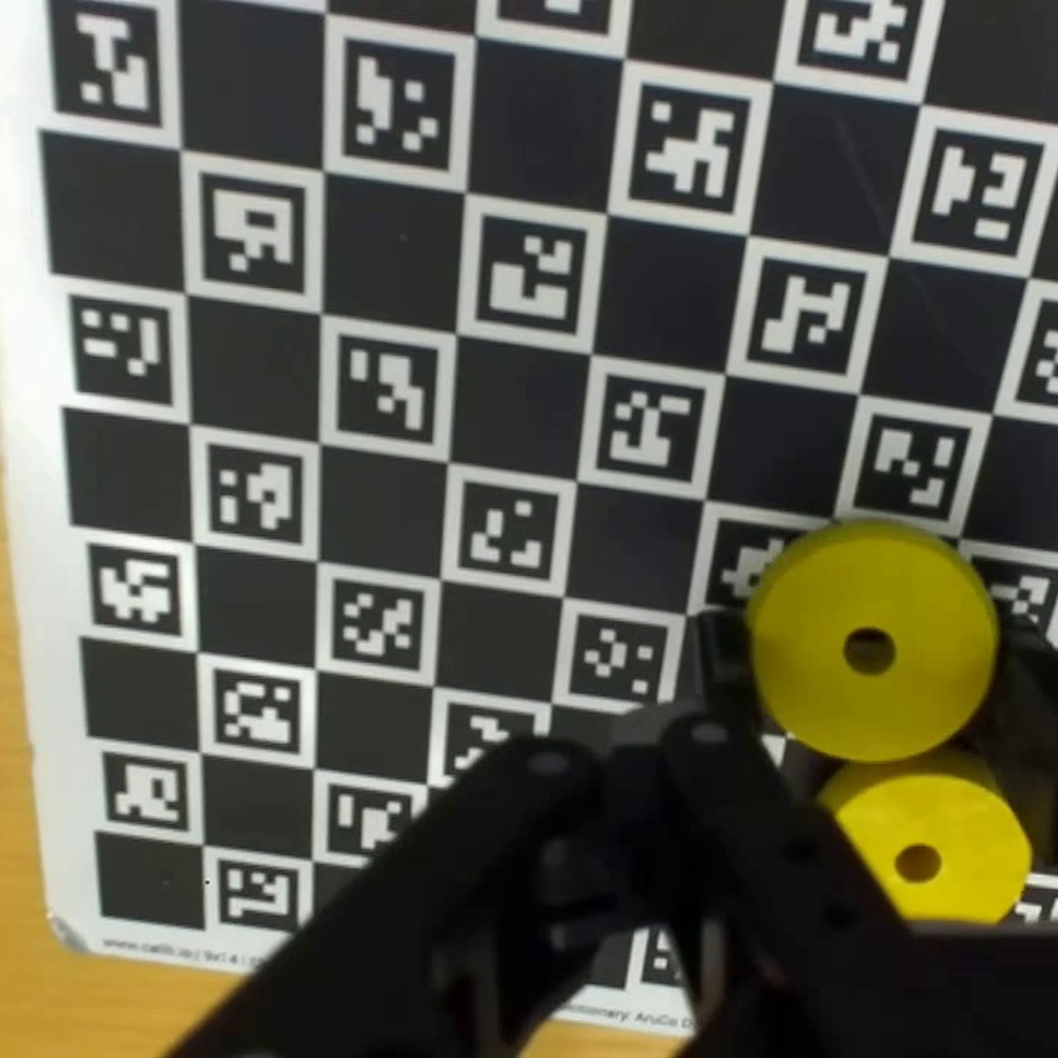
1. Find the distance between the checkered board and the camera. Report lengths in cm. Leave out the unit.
15.6
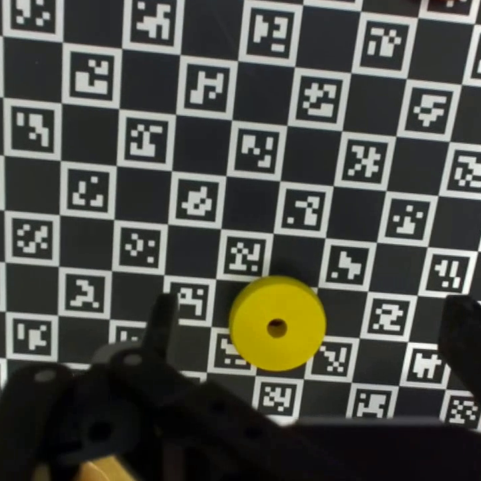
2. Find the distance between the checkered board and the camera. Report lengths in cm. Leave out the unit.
17.6
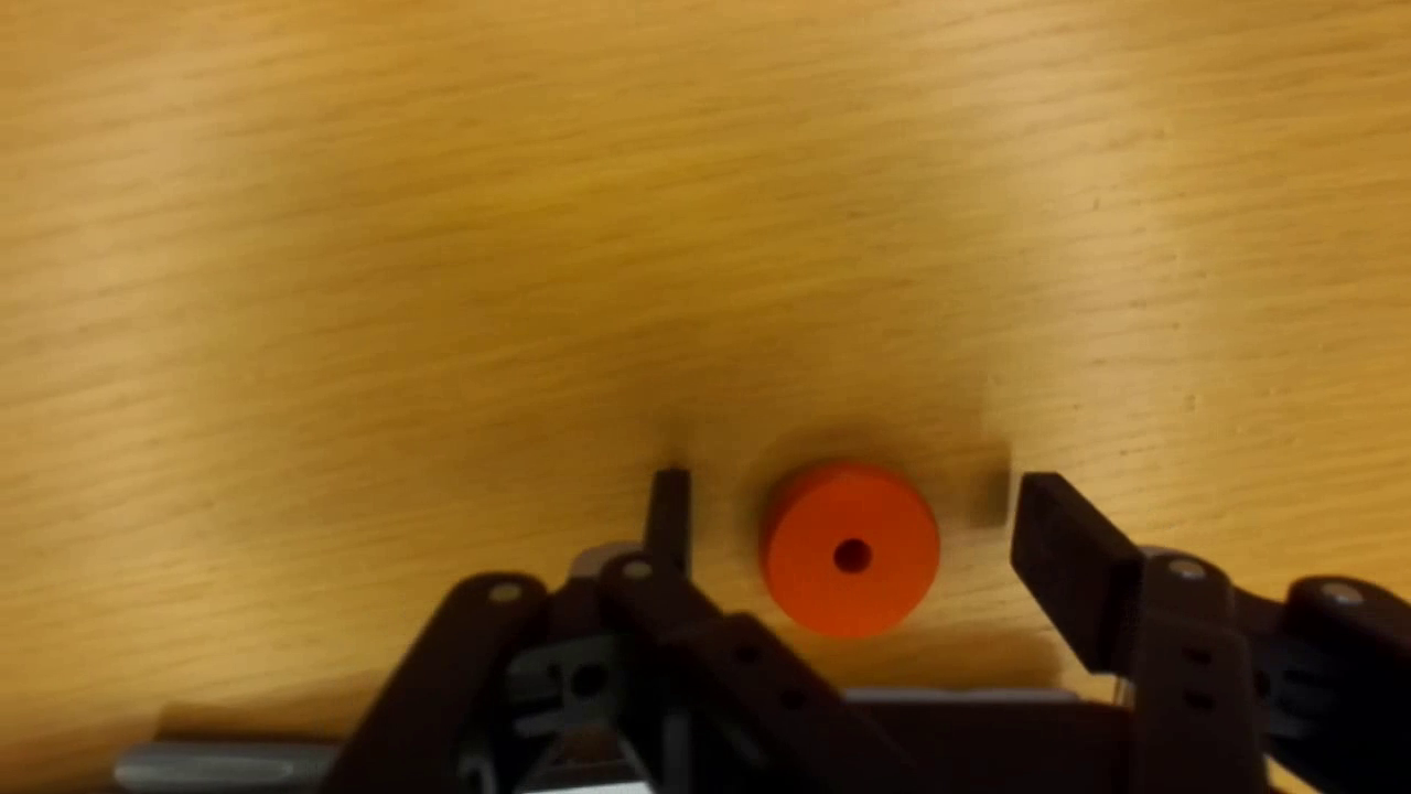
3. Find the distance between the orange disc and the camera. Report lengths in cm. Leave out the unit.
16.9
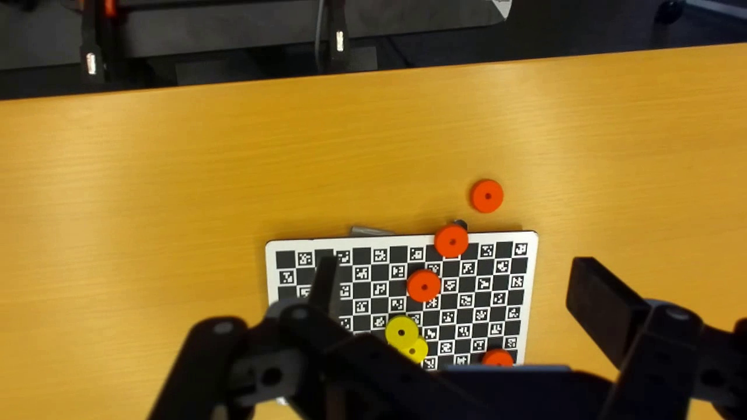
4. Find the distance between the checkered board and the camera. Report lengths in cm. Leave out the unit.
49.6
